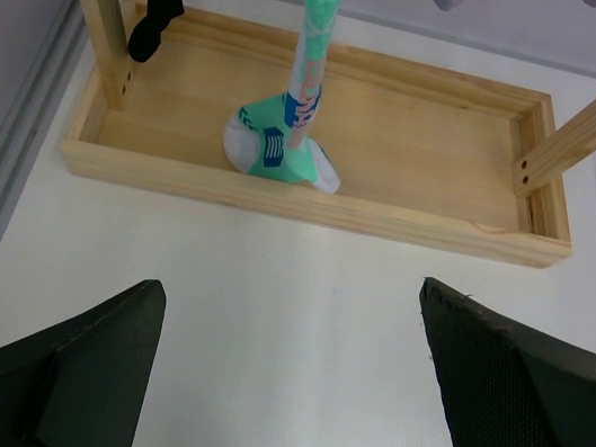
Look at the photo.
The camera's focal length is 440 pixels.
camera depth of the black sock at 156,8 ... 0.45 m
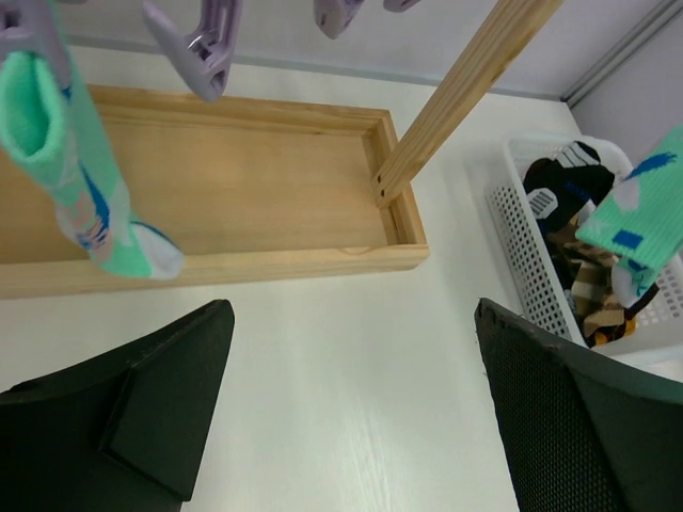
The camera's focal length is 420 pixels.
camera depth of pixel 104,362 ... 0.09 m
